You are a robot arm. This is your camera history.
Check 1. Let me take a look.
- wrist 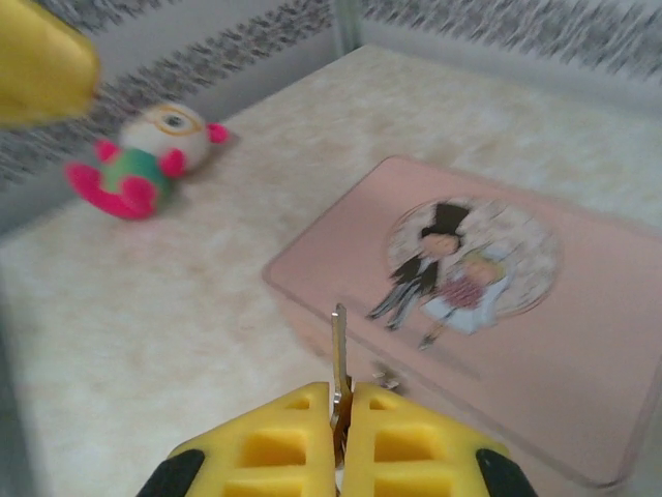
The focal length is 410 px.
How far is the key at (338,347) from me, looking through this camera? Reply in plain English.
In camera coordinates, the key at (338,347) has a depth of 8.4 centimeters.

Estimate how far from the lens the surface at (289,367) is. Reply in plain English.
The surface at (289,367) has a depth from the camera of 34.5 centimeters.

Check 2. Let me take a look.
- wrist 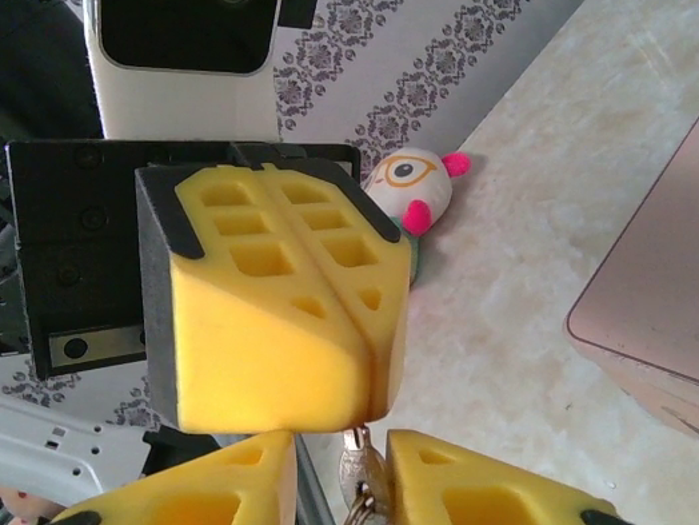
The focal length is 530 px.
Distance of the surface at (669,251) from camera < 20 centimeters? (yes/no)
No

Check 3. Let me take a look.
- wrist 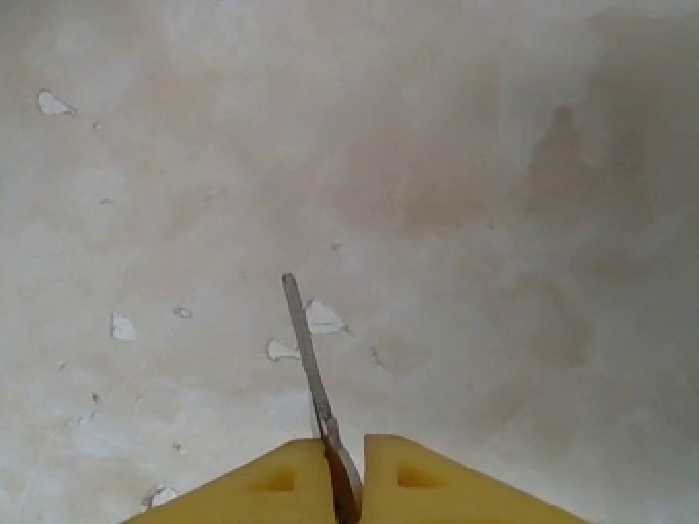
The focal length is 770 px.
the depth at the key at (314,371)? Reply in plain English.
Along the camera's viewing axis, the key at (314,371) is 15.1 centimeters out.

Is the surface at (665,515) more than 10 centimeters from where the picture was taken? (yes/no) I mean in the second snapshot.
Yes

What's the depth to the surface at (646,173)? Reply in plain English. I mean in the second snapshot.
In camera coordinates, the surface at (646,173) has a depth of 42.3 centimeters.

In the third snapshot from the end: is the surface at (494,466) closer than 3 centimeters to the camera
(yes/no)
No

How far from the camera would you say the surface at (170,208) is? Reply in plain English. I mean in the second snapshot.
The image puts the surface at (170,208) at a depth of 10.3 centimeters.

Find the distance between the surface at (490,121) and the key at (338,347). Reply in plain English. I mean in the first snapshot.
The vector from the surface at (490,121) to the key at (338,347) has a length of 53.3 centimeters.

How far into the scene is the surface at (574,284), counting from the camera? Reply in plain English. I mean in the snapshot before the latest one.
The distance from the camera to the surface at (574,284) is 40.8 centimeters.

